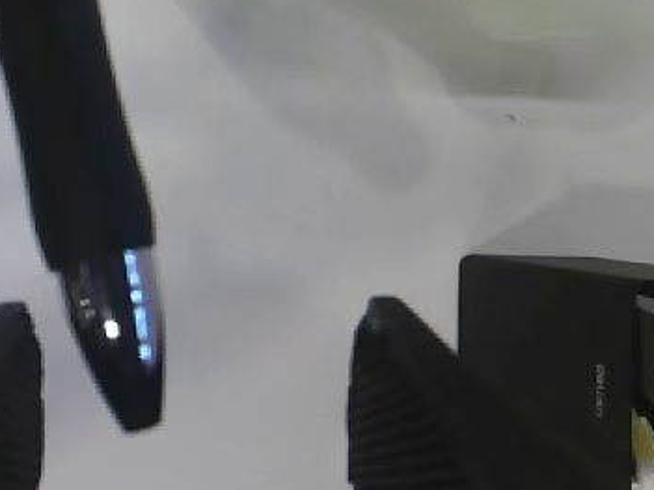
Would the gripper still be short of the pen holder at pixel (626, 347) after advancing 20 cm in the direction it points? no
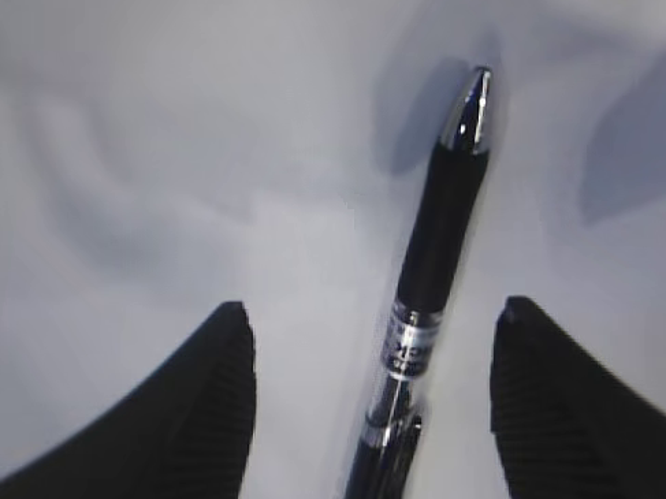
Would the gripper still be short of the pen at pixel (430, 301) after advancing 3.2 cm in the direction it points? no
